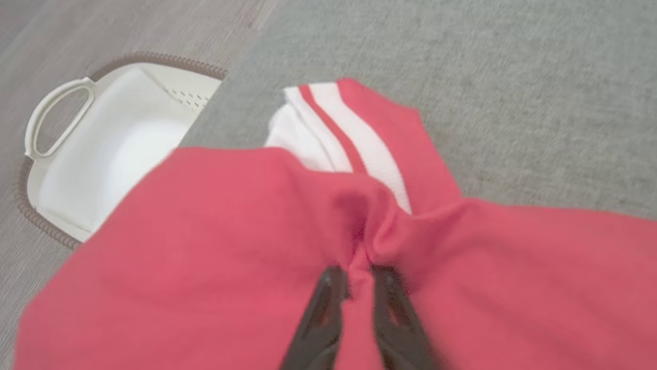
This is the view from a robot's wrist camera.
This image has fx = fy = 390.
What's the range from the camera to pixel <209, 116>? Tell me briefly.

Somewhere near 0.169 meters.

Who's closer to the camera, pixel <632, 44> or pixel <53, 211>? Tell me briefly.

Pixel <632, 44> sits closer.

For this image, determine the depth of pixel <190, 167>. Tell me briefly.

Around 0.144 meters.

